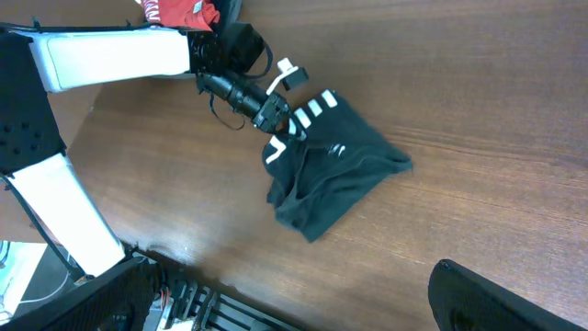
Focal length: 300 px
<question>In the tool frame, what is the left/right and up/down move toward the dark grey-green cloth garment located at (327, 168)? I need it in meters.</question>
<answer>Right 0.059 m, down 0.147 m</answer>
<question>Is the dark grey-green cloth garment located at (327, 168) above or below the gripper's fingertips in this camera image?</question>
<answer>Above</answer>
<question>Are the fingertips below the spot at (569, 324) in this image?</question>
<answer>No</answer>
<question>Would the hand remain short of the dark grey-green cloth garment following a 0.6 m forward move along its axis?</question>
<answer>No</answer>
